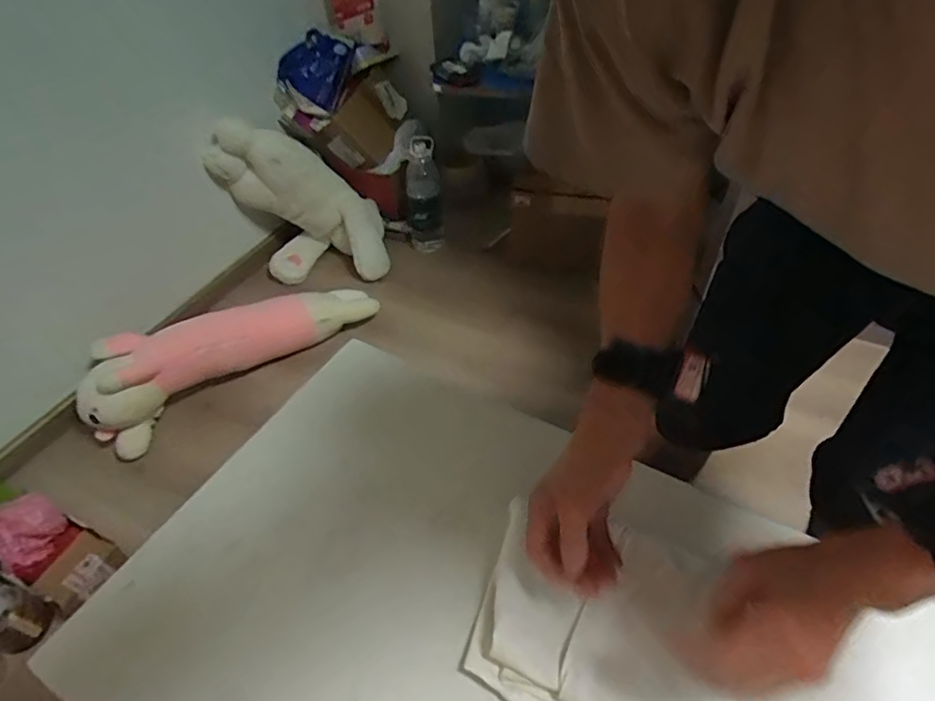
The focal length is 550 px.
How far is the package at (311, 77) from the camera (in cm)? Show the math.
Edges: (329, 33), (301, 108)
Physical size ≈ 23.0 cm
Apparent size = √((329 - 301)² + (108 - 33)²) = 80 px
Depth = focal length · physical size / apparent size = 550 · 23.0 / 80 = 158.1 cm
